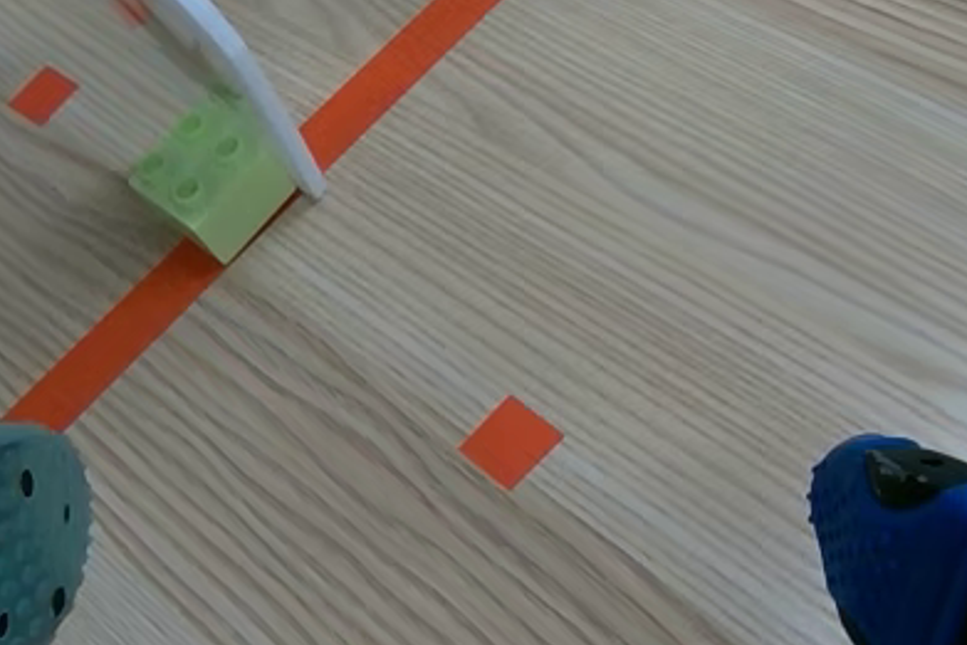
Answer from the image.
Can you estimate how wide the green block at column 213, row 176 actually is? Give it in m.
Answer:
0.036 meters
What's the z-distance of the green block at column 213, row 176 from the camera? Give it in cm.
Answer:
27.0 centimeters
